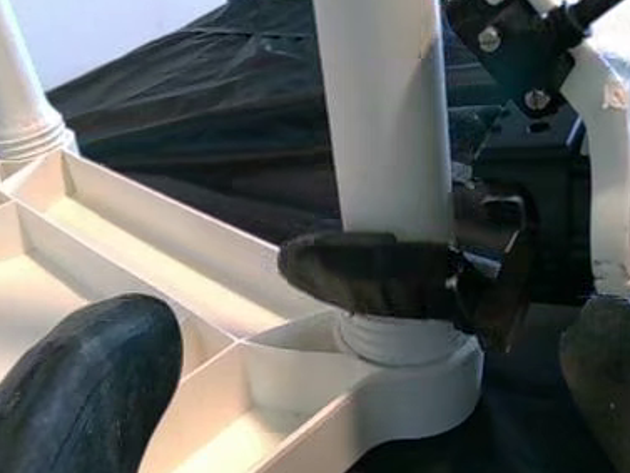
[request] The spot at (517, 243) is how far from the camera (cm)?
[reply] 19.2 cm.
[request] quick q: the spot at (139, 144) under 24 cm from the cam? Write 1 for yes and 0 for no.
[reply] 0
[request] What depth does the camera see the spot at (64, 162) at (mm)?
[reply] 397 mm.
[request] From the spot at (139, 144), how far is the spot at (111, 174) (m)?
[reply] 0.113 m.
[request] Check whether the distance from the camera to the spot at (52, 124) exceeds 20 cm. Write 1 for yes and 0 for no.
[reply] 1
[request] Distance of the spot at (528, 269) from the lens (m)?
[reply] 0.195 m.
